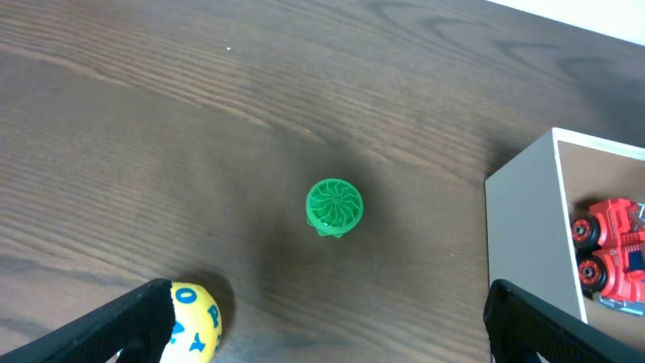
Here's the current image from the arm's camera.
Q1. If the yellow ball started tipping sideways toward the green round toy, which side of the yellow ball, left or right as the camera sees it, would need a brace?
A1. right

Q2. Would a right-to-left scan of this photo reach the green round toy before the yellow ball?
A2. yes

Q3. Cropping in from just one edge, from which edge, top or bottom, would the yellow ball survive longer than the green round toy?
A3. top

